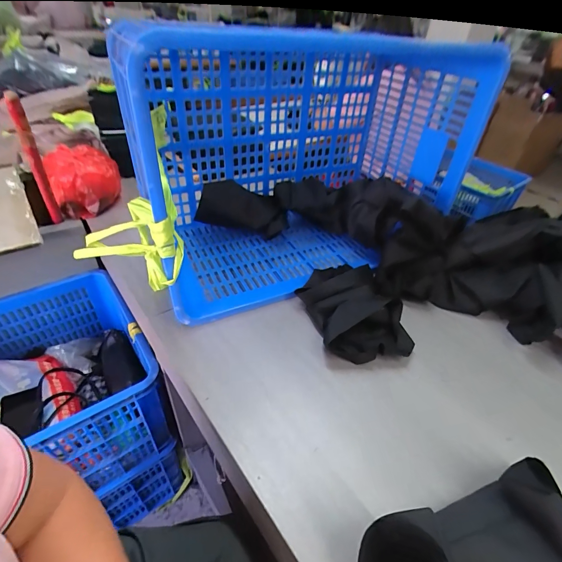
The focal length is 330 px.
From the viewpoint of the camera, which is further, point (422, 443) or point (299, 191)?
point (299, 191)

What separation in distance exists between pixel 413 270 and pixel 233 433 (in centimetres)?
44.1

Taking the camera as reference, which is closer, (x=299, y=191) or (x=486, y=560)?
(x=486, y=560)

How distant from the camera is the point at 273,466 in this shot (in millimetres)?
417

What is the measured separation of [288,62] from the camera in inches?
26.19

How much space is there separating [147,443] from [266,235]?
1.829ft

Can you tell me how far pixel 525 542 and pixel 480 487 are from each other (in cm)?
7.3

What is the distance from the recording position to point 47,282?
796mm

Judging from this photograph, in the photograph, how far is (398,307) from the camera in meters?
0.574

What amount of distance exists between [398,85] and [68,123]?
100.6 cm

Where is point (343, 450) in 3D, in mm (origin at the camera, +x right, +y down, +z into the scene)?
(82, 224, 434)

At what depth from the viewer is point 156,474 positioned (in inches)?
34.71

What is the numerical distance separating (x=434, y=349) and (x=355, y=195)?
36.4 cm

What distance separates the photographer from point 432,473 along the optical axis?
1.341 ft

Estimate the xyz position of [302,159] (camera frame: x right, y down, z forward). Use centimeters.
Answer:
(5.4, -31.1, 84.4)

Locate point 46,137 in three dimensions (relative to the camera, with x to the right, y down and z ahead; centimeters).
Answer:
(-67.6, -41.5, 94.9)

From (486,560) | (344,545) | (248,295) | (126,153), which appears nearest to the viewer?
(486,560)

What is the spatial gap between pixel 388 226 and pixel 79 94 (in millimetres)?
1195

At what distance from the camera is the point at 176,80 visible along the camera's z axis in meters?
0.594

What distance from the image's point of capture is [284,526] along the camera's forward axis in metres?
0.373

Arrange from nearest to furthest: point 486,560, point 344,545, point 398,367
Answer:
1. point 486,560
2. point 344,545
3. point 398,367

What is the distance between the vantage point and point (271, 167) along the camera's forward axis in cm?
86.0

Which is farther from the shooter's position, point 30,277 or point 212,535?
point 30,277
